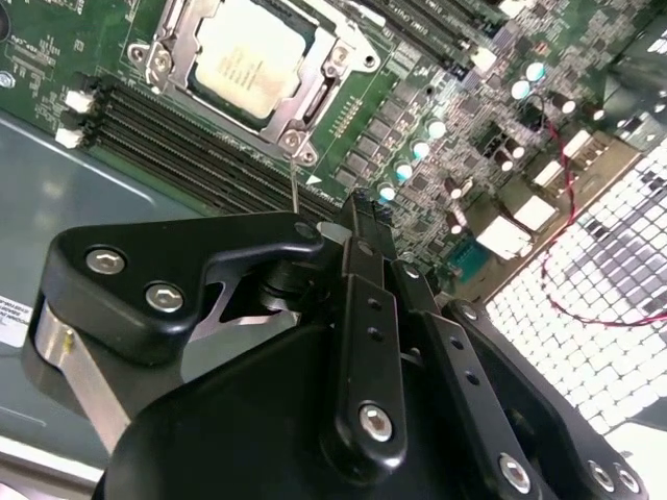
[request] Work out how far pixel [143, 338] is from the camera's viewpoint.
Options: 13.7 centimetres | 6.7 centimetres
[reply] 6.7 centimetres
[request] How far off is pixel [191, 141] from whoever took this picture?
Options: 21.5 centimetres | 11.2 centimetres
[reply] 21.5 centimetres
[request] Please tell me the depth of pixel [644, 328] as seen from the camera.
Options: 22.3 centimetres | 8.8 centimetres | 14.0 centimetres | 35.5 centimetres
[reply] 14.0 centimetres
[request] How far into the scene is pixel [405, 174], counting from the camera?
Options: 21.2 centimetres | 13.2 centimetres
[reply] 21.2 centimetres
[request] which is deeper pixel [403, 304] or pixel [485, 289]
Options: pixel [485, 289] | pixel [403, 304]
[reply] pixel [485, 289]
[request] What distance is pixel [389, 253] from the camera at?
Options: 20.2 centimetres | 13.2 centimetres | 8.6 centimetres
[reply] 13.2 centimetres
